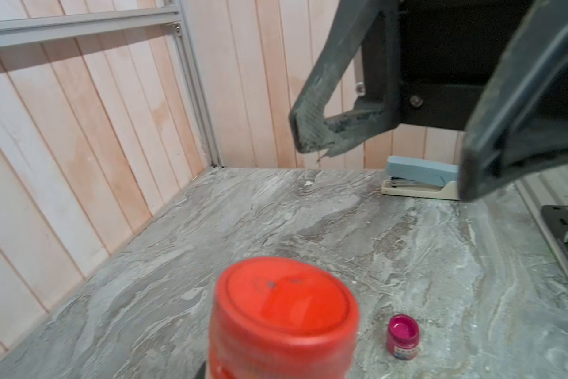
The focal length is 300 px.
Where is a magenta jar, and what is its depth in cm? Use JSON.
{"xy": [403, 330], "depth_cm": 32.5}
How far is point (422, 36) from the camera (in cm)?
12.5
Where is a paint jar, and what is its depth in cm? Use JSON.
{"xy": [283, 330], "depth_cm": 5.4}
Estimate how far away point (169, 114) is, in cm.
71.9
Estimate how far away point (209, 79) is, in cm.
76.5
